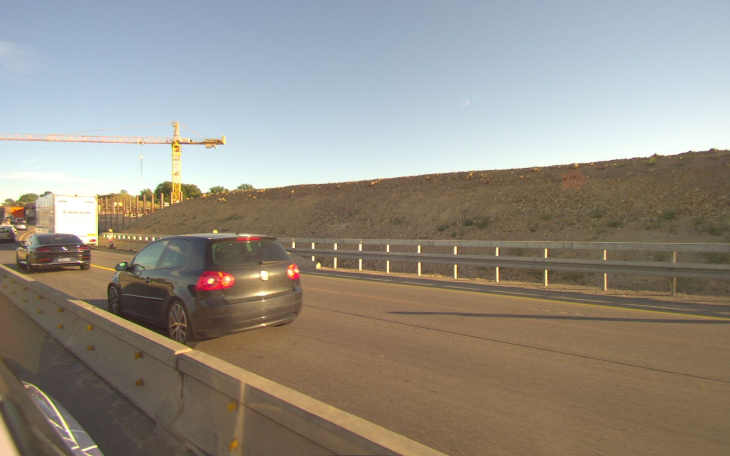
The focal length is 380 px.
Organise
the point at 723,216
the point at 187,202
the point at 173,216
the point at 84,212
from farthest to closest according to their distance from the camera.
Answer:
the point at 187,202, the point at 173,216, the point at 84,212, the point at 723,216

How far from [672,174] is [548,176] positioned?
16.6ft

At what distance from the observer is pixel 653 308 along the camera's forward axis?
22.7 feet

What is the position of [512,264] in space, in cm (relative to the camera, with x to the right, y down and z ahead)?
(419, 99, 1035)

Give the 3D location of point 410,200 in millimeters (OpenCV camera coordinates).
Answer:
(3099, -1529, 22842)

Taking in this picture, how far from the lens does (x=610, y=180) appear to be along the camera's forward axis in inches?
650

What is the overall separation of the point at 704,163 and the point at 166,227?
1585 inches

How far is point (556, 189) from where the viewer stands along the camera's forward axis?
17.7 meters

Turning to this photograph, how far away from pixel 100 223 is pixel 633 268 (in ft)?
100

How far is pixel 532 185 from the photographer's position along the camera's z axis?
61.6 ft

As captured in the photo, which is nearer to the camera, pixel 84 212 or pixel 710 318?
pixel 710 318

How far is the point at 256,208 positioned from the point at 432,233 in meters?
18.5

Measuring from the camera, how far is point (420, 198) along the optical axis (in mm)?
22636

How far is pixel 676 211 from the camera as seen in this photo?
1350 centimetres

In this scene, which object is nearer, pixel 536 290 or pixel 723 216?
pixel 536 290

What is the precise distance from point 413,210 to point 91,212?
22.5 metres

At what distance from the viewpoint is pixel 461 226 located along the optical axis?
57.4 feet

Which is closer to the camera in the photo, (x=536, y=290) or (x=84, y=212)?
(x=536, y=290)

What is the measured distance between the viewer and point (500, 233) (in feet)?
53.0

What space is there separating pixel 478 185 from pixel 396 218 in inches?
190

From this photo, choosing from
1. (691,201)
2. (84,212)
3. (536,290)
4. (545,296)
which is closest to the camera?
(545,296)

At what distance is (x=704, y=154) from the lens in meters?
15.8

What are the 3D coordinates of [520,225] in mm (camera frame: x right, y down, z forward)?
(6953, -52, 16335)
